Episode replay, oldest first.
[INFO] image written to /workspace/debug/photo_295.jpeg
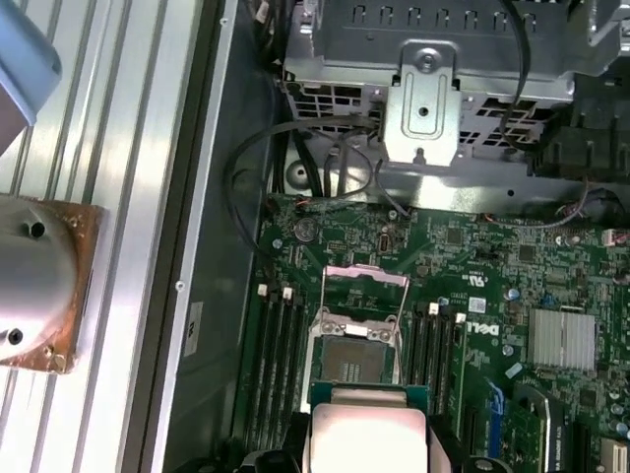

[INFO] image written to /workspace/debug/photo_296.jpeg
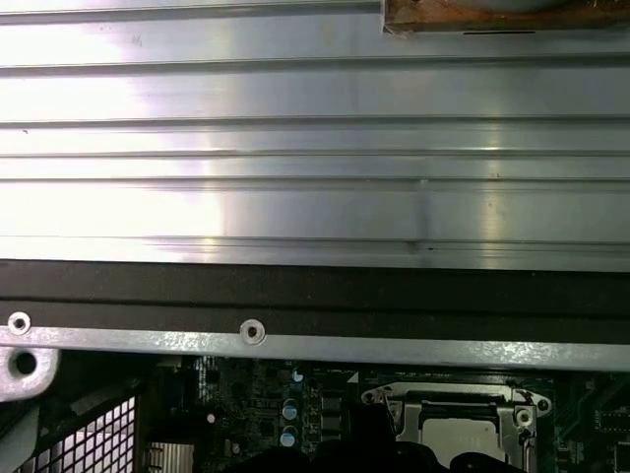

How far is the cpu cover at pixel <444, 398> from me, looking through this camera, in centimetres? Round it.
21 centimetres
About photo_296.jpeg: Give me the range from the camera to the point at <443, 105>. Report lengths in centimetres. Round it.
25 centimetres
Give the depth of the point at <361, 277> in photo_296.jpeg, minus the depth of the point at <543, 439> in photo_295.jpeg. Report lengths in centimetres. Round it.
-16 centimetres
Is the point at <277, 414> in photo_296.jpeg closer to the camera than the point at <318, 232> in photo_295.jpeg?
yes
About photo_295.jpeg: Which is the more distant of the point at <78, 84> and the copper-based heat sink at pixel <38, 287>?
the point at <78, 84>
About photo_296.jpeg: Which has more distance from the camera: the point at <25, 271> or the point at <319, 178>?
the point at <319, 178>
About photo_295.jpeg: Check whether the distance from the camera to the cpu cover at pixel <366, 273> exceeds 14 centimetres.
yes
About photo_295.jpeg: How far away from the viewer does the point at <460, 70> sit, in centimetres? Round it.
26 centimetres
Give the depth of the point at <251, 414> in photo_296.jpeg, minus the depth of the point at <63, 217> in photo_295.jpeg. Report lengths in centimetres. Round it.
-15 centimetres
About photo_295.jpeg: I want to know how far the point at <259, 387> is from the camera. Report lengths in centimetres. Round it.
32 centimetres
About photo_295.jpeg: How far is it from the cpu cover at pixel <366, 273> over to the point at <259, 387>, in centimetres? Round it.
13 centimetres
